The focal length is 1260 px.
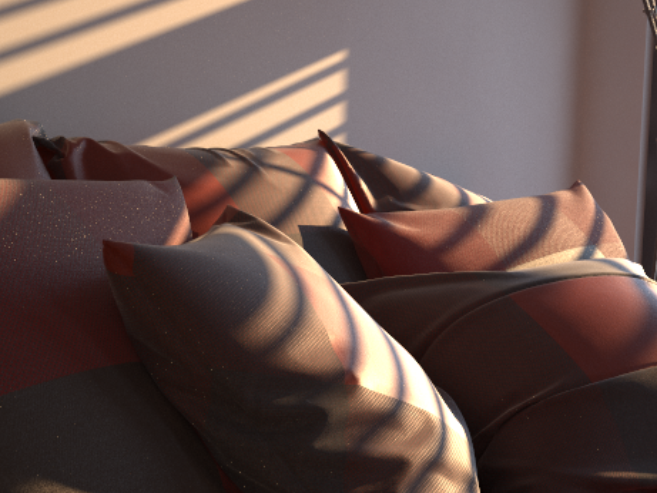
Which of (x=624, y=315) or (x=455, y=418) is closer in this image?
(x=455, y=418)

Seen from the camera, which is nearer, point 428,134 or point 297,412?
point 297,412

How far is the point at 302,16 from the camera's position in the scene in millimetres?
2692

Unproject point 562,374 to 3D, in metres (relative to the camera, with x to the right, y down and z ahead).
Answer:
(0.34, 0.19, 1.81)

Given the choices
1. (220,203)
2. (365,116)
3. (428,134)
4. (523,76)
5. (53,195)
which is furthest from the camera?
(523,76)

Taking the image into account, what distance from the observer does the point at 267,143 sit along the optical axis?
104 inches

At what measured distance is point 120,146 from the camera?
80.6 inches

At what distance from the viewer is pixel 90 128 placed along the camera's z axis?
2.29m

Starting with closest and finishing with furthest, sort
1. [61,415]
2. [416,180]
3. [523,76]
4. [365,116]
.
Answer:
[61,415]
[416,180]
[365,116]
[523,76]

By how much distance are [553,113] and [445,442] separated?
2.07 meters

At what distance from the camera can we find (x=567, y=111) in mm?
3569

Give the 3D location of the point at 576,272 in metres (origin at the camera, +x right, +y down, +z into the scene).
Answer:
(0.41, 0.04, 2.04)

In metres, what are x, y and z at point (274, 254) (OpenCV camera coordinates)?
(-0.07, 0.01, 1.75)

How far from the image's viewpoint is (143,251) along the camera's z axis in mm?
1435

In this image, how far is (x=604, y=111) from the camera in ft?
11.8

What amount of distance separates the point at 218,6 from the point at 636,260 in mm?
1597

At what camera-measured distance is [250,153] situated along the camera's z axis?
88.9 inches

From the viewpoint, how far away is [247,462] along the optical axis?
147cm

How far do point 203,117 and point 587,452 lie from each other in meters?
1.12

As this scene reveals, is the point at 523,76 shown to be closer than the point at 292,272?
No

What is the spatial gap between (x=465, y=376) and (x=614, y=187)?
72.6 inches

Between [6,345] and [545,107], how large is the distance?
2.35m

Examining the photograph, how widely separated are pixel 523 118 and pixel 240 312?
2055 mm
